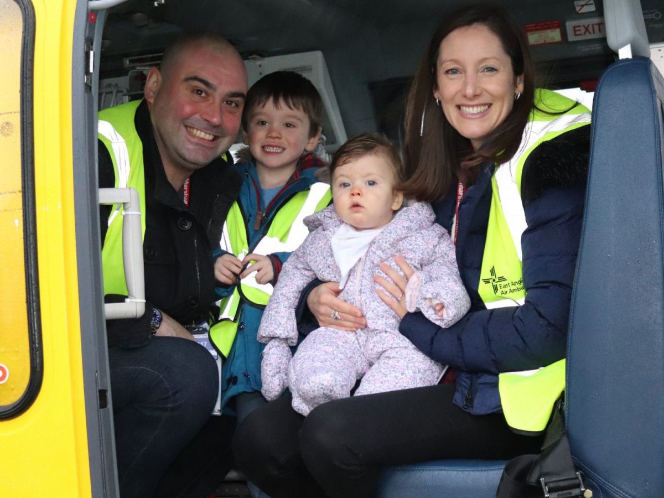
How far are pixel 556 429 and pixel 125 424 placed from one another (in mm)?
1152

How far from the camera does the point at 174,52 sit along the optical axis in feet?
9.94

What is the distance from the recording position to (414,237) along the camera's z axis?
8.14ft

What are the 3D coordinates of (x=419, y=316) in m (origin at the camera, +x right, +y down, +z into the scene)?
(0.22, 0.17, 2.35)

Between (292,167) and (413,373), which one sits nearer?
(413,373)

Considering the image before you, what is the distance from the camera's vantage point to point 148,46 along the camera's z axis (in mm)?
3391

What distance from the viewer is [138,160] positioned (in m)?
2.70

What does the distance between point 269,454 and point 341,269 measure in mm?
585

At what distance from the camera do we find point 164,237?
271 centimetres

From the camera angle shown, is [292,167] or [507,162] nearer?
[507,162]

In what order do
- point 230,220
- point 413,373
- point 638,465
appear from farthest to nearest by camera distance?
point 230,220
point 413,373
point 638,465

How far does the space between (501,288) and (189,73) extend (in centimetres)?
134

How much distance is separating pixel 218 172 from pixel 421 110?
0.72 meters

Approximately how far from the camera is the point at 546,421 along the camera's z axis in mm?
2068

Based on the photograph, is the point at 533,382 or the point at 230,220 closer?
the point at 533,382

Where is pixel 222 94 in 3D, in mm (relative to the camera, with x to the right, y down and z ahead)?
(-363, -510, 2998)

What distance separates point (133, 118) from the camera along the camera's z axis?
2815mm

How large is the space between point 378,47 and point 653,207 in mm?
1632

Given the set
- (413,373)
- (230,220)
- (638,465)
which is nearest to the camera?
(638,465)

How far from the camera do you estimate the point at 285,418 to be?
2446 millimetres

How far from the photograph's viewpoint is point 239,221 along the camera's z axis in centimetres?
293

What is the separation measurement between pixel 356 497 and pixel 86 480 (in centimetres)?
69

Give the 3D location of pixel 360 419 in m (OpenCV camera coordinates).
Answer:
(0.07, 0.41, 2.21)
